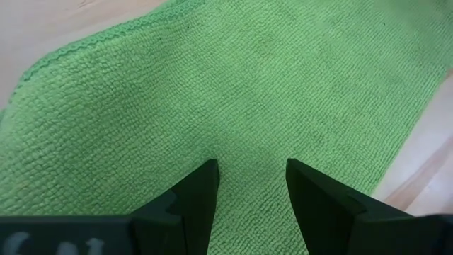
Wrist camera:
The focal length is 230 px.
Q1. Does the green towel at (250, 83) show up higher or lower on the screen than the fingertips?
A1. higher

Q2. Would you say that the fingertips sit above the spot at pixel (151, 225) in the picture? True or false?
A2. true

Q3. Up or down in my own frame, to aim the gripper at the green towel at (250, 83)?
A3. up

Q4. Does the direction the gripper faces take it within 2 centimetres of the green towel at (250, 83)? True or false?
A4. false

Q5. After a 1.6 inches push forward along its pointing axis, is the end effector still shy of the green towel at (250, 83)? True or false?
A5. false

